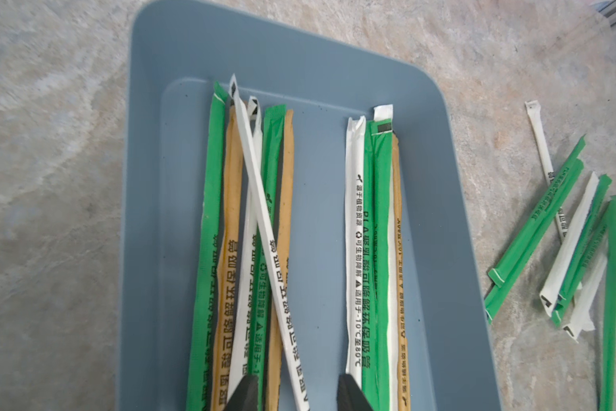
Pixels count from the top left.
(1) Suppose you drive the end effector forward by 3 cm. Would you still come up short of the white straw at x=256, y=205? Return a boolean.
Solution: True
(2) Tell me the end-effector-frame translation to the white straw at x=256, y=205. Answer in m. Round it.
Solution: Left: 0.02 m, up: 0.04 m, forward: 0.07 m.
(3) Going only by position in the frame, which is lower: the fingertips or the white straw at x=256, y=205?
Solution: The fingertips.
